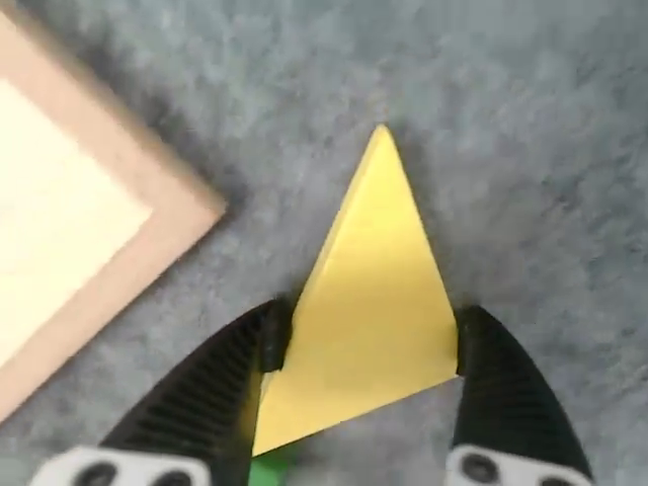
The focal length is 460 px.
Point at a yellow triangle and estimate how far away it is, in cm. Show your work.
Pixel: (375, 341)
Edge pixels: (305, 285), (456, 343)
Size in the image = √((456 - 305)² + (343 - 285)²) = 162 px
Real size ≈ 4.0 cm
Depth = focal length × real size / size in the image = 460 × 4.0 / 162 = 11.4 cm
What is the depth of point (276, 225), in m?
0.104
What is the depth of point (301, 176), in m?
0.099
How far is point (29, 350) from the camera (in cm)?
10.8
